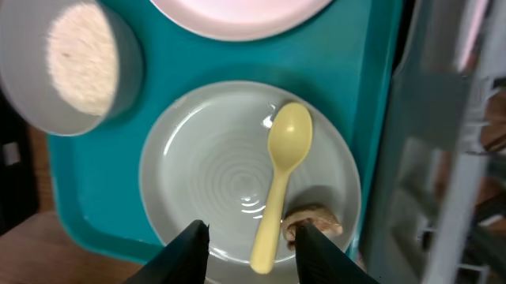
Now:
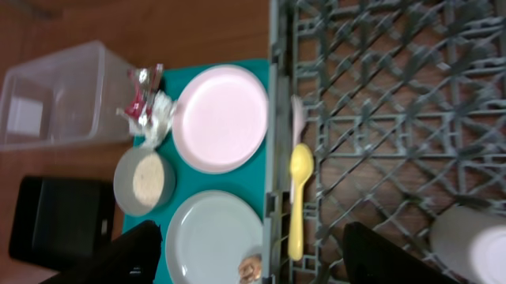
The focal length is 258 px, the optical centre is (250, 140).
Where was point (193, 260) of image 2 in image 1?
[195, 208]
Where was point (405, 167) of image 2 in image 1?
out of view
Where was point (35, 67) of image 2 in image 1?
out of view
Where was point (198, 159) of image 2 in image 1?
[193, 14]
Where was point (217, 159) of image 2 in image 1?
[238, 13]
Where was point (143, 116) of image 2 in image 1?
out of view
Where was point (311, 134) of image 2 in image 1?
out of view
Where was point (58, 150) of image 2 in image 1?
out of view
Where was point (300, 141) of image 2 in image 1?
out of view
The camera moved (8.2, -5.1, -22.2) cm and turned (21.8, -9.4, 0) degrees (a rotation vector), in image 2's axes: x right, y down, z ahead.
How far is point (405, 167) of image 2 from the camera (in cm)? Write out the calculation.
In image 1: out of view, so can't triangulate
Depth by eye ≈ 33.2 cm
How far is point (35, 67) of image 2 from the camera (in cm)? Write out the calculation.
In image 1: out of view, so can't triangulate
Depth by eye ≈ 55.2 cm
